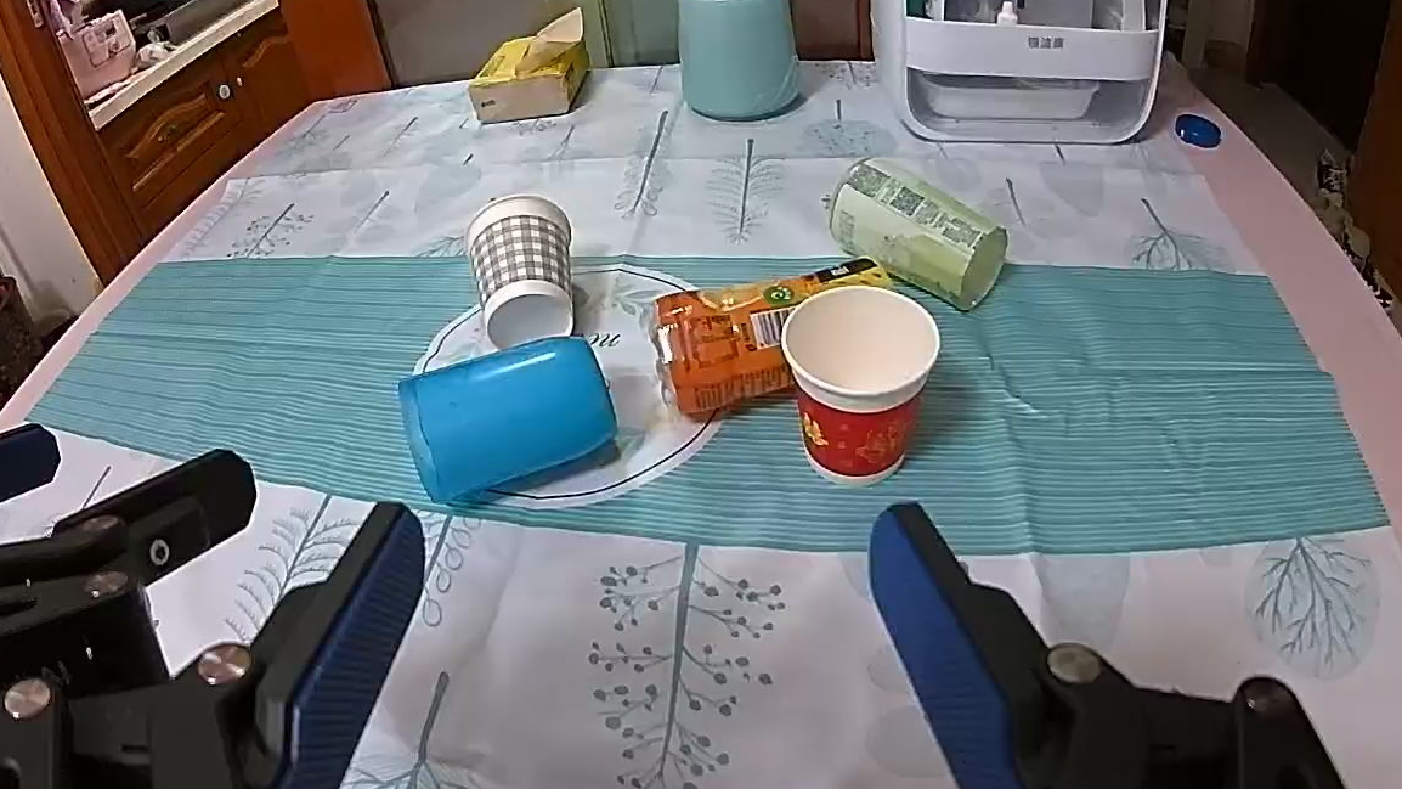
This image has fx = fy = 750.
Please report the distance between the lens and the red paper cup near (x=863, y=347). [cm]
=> 32.3 cm.
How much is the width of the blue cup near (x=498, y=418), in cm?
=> 6.3 cm.
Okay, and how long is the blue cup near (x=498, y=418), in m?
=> 0.101 m.
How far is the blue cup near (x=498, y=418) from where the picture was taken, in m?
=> 0.351 m.
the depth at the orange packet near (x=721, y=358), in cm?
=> 36.1 cm.
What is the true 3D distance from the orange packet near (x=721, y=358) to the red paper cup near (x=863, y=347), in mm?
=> 72 mm.
